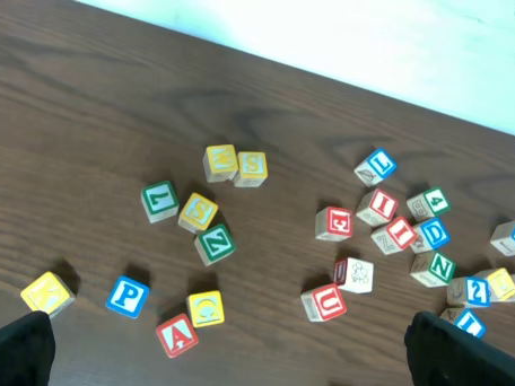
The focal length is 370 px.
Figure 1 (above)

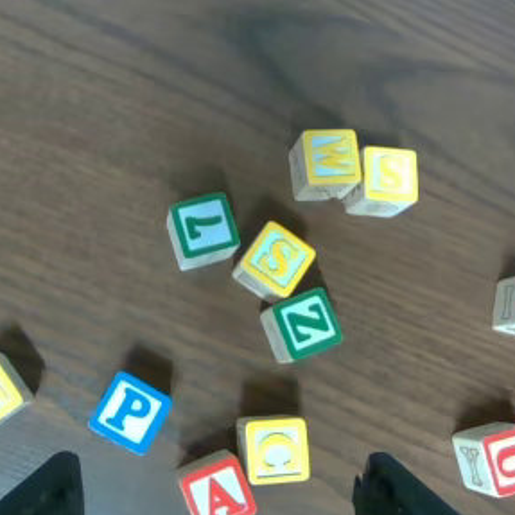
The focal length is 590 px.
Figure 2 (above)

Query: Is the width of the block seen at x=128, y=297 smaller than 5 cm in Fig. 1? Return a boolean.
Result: True
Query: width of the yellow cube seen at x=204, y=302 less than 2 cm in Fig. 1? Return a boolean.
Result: False
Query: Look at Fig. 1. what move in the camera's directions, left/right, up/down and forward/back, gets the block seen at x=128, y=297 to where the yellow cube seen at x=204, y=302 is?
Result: 6.8 cm to the right, 0.8 cm down and 1.2 cm forward.
